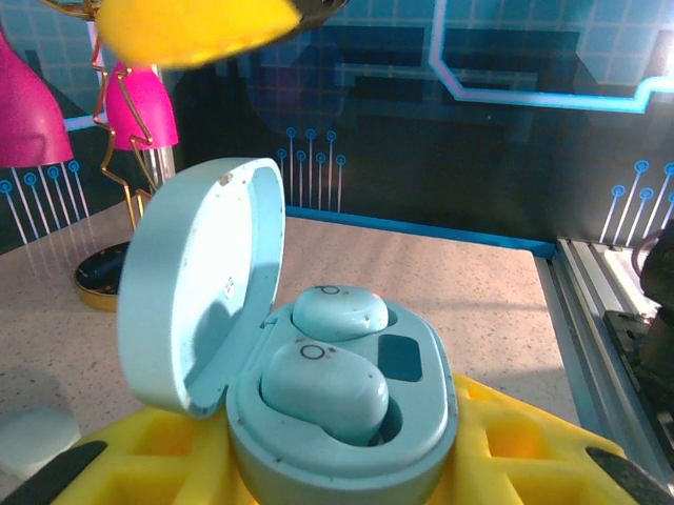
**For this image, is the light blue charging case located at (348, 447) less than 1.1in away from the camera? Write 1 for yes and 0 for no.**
0

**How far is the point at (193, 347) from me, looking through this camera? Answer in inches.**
2.9in or so.

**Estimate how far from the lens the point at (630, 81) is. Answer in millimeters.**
It's about 538mm away.

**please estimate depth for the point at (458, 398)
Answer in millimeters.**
Its depth is about 74mm.

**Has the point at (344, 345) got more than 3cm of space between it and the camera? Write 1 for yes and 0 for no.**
1

